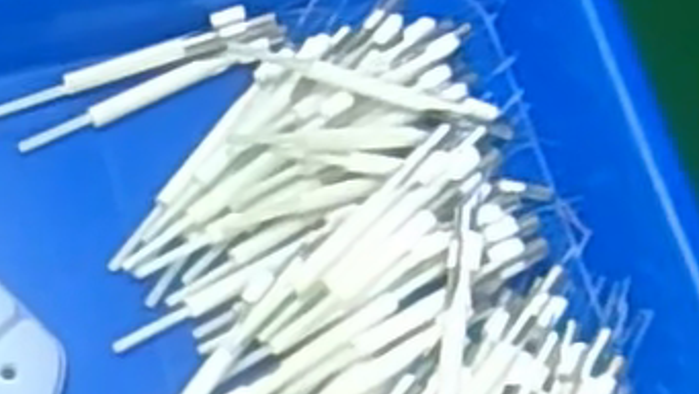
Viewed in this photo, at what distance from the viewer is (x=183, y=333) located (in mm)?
297

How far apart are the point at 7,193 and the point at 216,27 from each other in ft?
0.210

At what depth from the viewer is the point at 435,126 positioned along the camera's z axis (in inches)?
12.28

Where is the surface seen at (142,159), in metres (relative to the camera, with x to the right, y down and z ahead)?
(-0.048, -0.009, 0.310)

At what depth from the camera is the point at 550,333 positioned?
0.309 meters

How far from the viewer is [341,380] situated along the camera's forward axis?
0.971 ft

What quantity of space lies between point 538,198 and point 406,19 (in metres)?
0.054

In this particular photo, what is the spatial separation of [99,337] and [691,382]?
0.447ft

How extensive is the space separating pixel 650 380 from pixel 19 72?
0.162 m

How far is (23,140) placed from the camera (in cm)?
30.6

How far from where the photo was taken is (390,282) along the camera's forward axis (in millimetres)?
302

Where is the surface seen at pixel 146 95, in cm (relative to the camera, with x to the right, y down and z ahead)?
(-4.8, -2.4, 31.3)

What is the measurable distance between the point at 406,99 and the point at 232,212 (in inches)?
1.93

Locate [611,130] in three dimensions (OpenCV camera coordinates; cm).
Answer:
(6.4, -1.7, 34.2)

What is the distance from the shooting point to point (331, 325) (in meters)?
0.298

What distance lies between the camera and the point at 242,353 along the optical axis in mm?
293

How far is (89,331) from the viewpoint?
0.963ft

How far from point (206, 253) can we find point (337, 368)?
0.039 m
